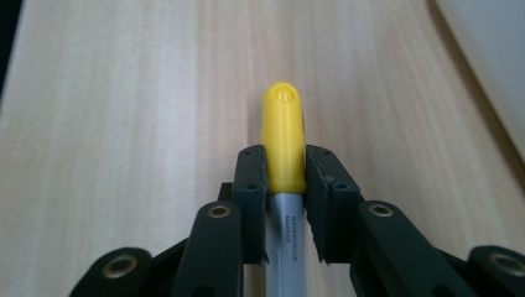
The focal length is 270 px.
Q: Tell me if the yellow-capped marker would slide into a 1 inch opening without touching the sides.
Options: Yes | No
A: Yes
